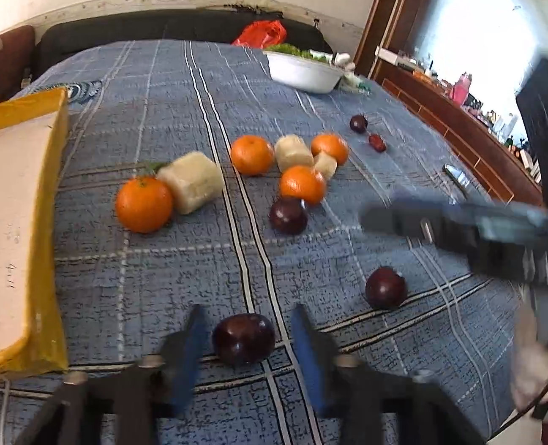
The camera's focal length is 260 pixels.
* **pixel (273, 340) camera distance:** 0.111m.
* **pixel (94, 211) camera distance:** 0.152m.
* **pixel (114, 183) camera distance:** 0.175m.
* **pixel (87, 84) camera distance:** 0.299m.
* **pixel (338, 271) camera distance:** 0.170m.
* **pixel (88, 87) camera distance:** 0.293m.
* **pixel (377, 115) camera range:** 0.428m.
